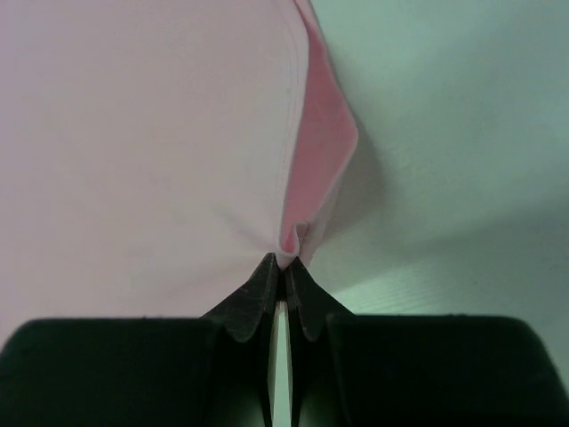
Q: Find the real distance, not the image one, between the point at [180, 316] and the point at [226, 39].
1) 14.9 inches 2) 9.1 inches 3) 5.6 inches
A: 2
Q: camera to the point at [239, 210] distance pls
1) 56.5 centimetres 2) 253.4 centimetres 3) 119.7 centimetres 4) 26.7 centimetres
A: 4
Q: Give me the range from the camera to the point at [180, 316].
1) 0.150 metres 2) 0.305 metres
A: 2
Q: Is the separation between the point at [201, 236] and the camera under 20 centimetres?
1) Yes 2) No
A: 2
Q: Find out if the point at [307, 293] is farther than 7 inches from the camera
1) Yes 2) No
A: 2
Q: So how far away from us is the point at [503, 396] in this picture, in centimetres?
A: 2.8 centimetres.
